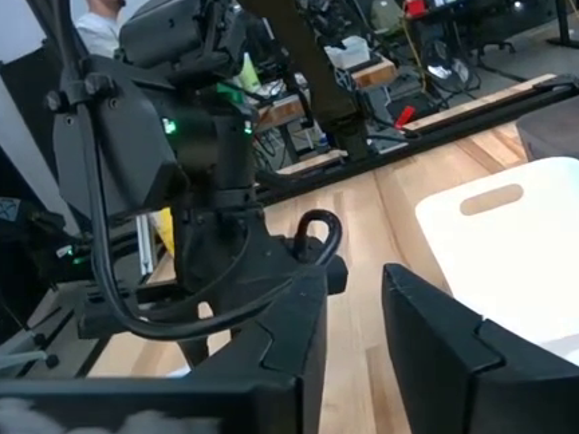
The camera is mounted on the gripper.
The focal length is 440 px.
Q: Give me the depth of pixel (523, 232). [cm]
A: 38 cm
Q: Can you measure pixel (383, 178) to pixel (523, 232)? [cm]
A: 31 cm
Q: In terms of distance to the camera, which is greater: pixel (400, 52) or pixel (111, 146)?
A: pixel (400, 52)
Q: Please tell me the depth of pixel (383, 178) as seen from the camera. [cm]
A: 67 cm
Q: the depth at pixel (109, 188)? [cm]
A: 22 cm
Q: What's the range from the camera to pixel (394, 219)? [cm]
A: 55 cm
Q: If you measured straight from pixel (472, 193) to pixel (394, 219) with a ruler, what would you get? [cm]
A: 18 cm
